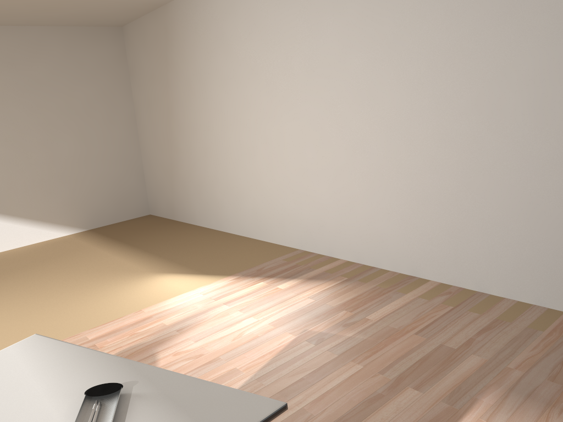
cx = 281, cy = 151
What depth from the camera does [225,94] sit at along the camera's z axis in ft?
16.2

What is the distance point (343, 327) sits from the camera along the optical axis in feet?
9.28

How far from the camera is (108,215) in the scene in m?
6.49

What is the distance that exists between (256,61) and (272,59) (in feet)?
0.77

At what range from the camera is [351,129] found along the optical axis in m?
3.71

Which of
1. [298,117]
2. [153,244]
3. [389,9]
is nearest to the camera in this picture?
[389,9]

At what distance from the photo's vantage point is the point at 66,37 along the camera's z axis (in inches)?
242

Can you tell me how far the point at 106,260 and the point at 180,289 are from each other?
4.66ft

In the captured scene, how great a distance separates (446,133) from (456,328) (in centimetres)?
117

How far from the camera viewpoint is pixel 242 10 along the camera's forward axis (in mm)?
4522

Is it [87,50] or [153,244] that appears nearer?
[153,244]

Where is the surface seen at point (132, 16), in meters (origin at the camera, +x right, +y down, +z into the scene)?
(-1.87, -1.68, 6.05)

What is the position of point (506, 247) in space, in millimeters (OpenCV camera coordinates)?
(1348, 579, 2905)

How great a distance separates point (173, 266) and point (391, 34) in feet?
8.94

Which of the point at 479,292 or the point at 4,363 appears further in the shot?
the point at 479,292

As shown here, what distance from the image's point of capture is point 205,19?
5.01 m

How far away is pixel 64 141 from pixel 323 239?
3.80 meters

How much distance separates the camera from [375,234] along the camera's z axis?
3687 millimetres

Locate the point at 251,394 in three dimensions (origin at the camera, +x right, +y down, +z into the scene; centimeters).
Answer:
(-7, 55, 110)

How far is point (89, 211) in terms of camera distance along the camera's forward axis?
6.34 meters

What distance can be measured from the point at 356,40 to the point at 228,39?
1653mm

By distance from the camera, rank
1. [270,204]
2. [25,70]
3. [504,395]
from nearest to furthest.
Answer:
[504,395] < [270,204] < [25,70]

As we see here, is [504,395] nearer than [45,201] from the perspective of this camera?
Yes
